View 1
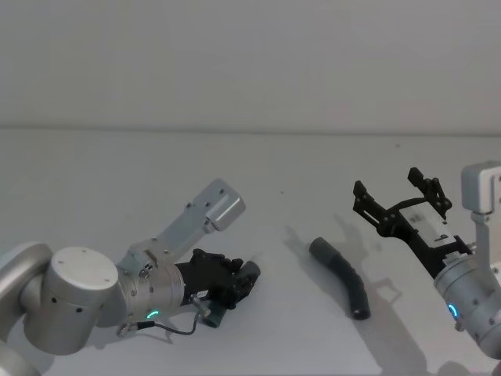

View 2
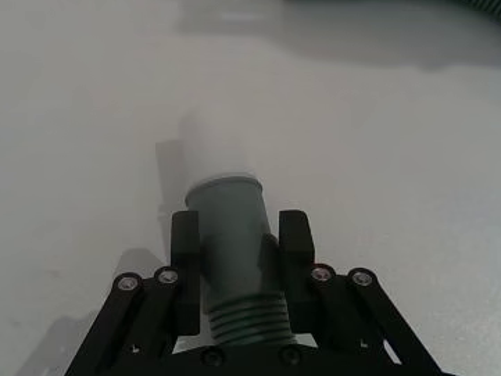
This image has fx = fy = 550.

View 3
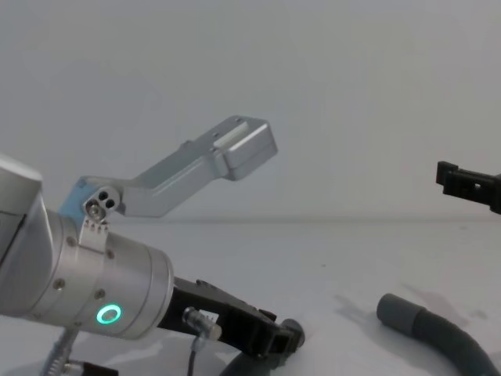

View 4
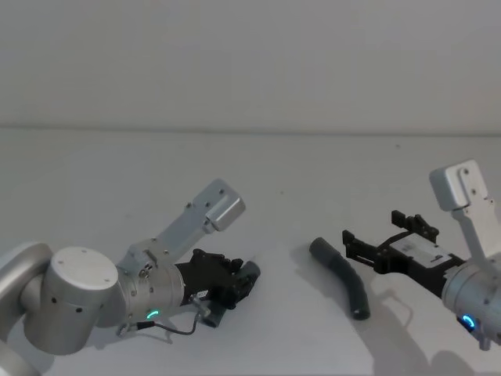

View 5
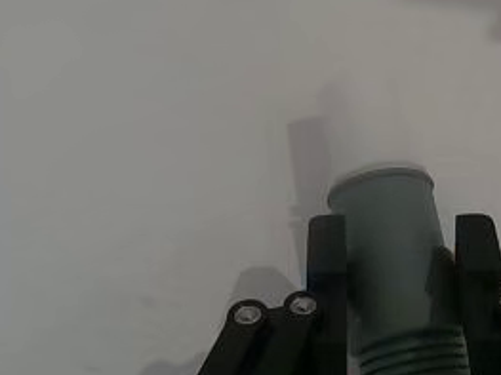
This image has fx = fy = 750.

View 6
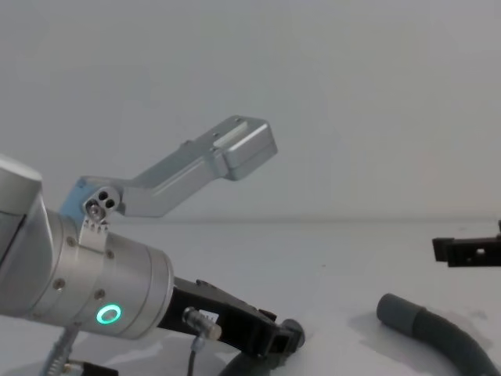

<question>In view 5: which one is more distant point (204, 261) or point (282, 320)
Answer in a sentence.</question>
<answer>Between point (204, 261) and point (282, 320), the object deeper in the scene is point (204, 261).</answer>
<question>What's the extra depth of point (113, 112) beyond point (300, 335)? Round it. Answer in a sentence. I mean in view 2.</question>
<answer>Seen from the camera, point (113, 112) lies further off than point (300, 335) by about 4 cm.</answer>
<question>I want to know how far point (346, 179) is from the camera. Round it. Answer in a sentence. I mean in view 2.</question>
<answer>The camera is separated from point (346, 179) by 19 cm.</answer>
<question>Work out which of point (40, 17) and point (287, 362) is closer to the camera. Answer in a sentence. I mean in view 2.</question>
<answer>Between point (40, 17) and point (287, 362), the one that comes first in depth is point (287, 362).</answer>
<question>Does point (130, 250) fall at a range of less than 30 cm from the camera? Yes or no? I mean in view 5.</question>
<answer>Yes</answer>
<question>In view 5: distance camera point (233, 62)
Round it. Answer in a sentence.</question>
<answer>Point (233, 62) appears at a camera distance of 20 cm.</answer>
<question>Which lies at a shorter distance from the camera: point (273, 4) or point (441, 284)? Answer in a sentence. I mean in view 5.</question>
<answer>Of point (273, 4) and point (441, 284), nearest the camera position is point (441, 284).</answer>
